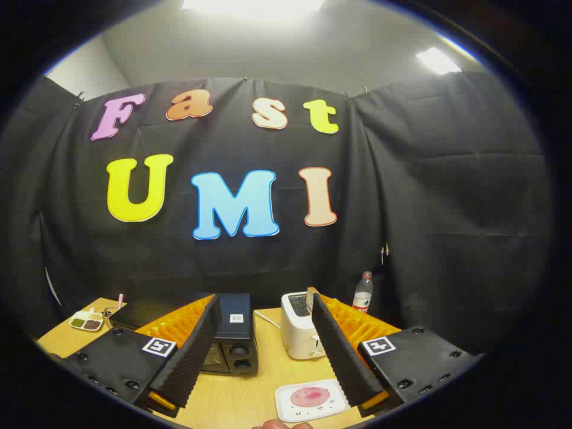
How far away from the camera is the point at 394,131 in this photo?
0.772m

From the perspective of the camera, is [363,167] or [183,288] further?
[363,167]

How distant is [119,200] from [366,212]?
1120 mm

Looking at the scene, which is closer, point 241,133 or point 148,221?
point 148,221

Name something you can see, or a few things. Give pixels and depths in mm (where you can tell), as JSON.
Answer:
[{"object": "water bottle", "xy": [362, 292]}, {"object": "black toaster oven", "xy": [234, 342], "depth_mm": 262}, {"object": "white slot toaster", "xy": [299, 330], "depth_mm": 350}, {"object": "white square plate", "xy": [284, 406]}]

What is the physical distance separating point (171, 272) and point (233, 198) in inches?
17.00

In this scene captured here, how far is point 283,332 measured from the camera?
44.7cm

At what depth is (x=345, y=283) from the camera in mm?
863

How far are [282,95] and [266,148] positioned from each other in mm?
453

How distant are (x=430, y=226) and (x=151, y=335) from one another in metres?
0.877

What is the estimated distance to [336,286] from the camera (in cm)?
86.7

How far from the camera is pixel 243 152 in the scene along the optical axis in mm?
780

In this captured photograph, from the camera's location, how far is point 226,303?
0.406 metres

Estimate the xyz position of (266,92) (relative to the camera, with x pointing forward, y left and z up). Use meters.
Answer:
(0.861, 0.094, 0.790)

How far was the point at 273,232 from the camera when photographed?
30.86 inches

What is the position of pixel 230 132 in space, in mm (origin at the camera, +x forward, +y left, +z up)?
(768, 244, 427)

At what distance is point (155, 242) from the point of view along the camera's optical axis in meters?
0.615

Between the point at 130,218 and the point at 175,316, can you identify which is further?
the point at 130,218
